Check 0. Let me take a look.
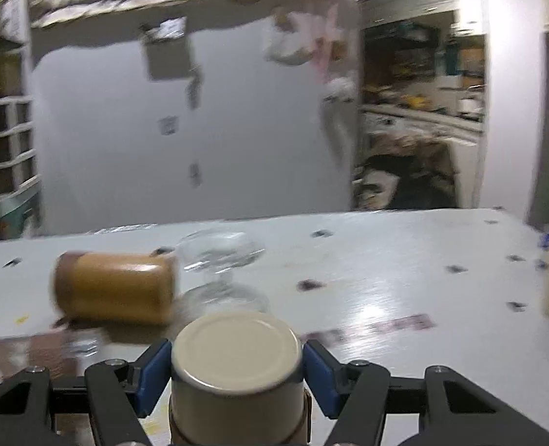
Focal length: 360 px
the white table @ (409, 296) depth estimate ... 42cm
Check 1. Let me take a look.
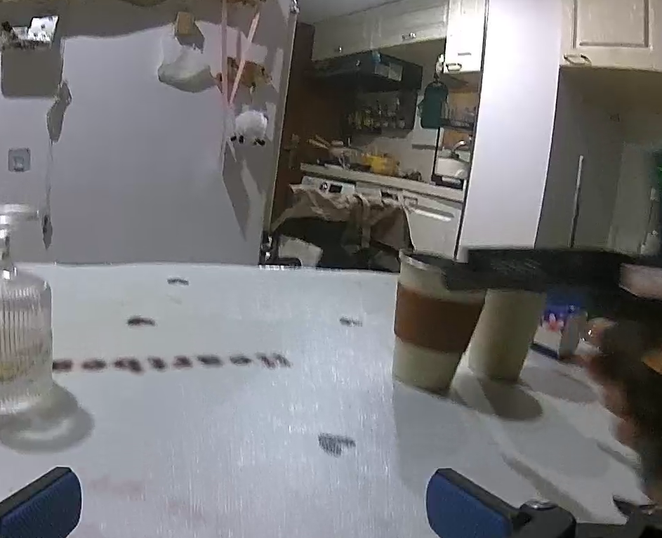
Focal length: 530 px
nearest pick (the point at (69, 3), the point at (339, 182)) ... The point at (69, 3)
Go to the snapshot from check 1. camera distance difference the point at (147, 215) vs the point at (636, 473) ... 93cm
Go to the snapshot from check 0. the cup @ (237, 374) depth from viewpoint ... 11cm
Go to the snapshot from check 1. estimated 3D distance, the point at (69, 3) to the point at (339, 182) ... 226cm
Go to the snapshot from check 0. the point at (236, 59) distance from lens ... 110cm
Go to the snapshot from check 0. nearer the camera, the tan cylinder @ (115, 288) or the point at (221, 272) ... The point at (221, 272)
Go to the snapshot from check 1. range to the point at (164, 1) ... 115cm
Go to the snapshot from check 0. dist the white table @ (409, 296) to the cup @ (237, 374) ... 36cm
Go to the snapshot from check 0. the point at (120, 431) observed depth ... 6cm
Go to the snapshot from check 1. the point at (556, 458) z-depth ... 34cm
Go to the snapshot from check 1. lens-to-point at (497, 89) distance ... 205cm
